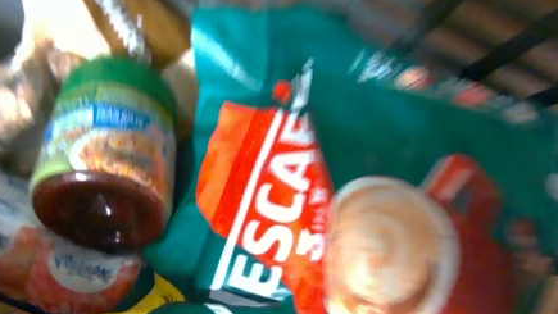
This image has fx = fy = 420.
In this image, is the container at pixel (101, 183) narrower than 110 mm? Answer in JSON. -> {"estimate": true}
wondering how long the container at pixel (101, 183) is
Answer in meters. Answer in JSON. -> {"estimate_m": 0.102}
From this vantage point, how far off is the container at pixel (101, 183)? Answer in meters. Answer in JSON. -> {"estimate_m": 0.189}
